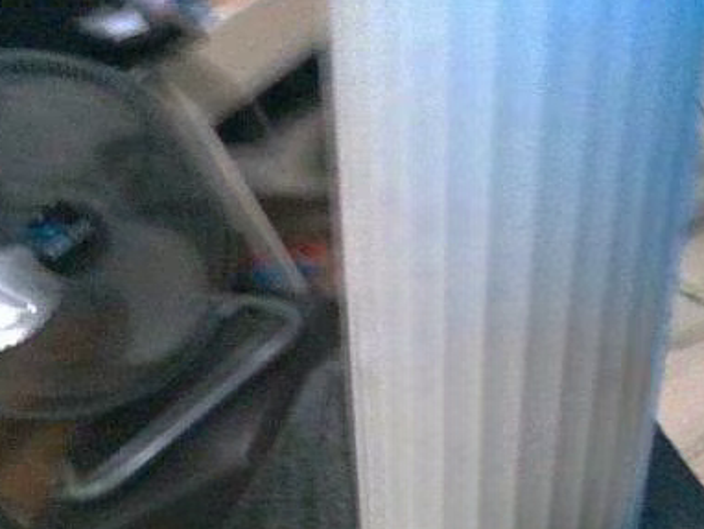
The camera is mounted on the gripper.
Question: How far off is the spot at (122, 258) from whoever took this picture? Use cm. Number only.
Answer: 95.8

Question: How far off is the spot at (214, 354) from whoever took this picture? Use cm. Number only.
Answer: 107.5

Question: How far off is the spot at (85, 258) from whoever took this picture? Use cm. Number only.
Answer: 93.2

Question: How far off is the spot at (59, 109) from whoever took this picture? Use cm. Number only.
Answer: 97.3

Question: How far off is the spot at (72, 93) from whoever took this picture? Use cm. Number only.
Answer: 98.1

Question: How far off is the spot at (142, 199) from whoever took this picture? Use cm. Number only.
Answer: 98.5

